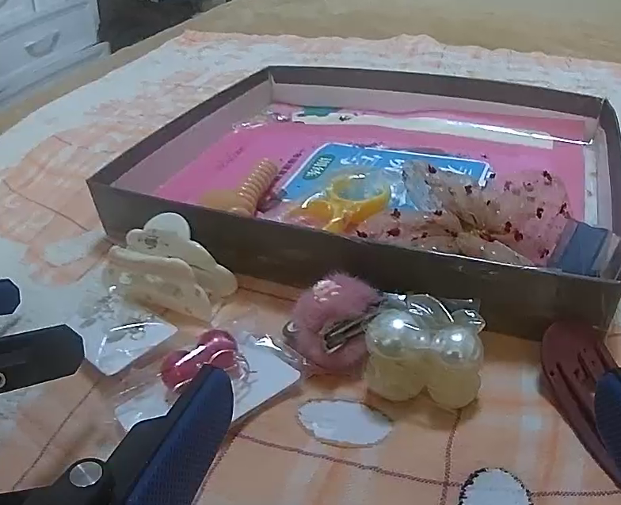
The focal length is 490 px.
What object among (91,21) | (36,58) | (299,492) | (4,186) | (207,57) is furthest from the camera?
(91,21)

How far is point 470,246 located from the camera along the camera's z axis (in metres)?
0.210

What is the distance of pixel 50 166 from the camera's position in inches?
16.30

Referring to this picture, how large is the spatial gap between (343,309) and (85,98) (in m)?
0.540

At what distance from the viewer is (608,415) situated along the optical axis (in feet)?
0.283

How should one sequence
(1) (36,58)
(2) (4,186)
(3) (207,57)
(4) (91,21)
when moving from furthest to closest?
(4) (91,21) → (1) (36,58) → (3) (207,57) → (2) (4,186)

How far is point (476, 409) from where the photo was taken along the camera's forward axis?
0.556 ft

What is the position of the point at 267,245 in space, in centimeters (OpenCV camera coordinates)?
(-2.1, -0.3, 23.2)

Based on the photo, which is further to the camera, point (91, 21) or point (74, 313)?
point (91, 21)

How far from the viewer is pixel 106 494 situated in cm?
7.0

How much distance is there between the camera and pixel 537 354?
0.609 ft

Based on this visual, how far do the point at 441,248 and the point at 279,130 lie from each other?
0.227 meters

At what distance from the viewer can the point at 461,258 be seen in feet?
0.605

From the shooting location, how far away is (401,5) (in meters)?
0.913

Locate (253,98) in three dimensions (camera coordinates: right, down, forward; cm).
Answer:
(-5.6, -13.8, 42.8)

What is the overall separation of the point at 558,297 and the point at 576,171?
0.167 m

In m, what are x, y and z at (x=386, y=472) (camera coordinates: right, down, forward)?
(0.023, 0.076, 0.154)

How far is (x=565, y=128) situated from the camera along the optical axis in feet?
1.090

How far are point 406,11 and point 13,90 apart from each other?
3.967 feet

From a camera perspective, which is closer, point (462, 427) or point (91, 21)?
point (462, 427)

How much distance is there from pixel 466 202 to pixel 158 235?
0.509 ft

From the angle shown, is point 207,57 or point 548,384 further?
point 207,57

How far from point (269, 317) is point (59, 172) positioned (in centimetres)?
29.2
